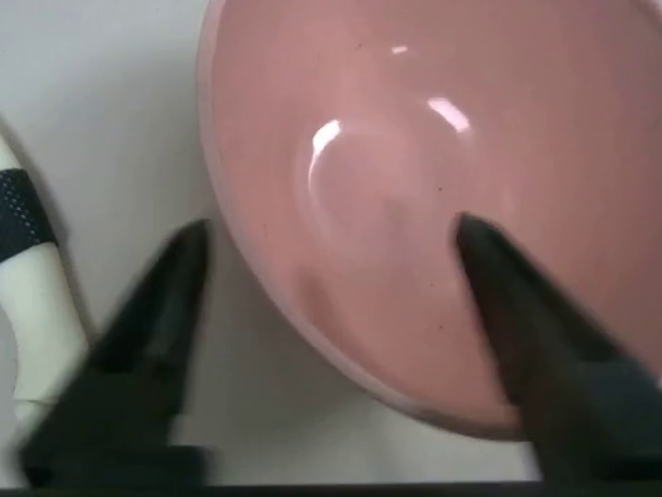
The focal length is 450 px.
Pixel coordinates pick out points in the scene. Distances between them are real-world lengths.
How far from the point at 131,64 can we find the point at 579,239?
0.187 meters

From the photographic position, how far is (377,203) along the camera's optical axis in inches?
6.79

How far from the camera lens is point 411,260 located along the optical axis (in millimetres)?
171

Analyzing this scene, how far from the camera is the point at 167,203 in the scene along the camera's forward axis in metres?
0.170

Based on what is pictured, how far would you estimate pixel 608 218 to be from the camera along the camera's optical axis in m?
0.164

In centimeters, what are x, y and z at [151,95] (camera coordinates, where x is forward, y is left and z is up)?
(17.9, 7.3, 6.2)

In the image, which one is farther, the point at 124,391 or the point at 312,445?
the point at 312,445

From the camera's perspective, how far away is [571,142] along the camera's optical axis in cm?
16.5

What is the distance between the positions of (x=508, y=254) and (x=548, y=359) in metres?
0.033

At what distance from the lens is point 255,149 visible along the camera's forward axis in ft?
0.452

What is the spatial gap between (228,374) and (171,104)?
0.110 meters

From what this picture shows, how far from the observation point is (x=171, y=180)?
0.567 feet

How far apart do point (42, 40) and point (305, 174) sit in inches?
4.69

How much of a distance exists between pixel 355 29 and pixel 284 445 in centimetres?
15.4

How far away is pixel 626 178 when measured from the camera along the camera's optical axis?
15.8 centimetres

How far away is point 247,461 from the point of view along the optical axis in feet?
0.511

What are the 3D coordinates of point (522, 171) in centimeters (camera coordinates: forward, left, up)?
(17.6, -7.2, 2.9)

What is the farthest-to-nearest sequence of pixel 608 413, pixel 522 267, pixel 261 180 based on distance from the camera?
pixel 261 180 → pixel 522 267 → pixel 608 413

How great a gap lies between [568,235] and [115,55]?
0.191 metres

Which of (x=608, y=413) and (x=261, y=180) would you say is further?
(x=261, y=180)

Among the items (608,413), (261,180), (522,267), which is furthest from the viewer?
(261,180)

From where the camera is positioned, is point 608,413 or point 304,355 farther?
point 304,355

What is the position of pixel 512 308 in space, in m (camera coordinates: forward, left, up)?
(0.102, -0.040, -0.013)
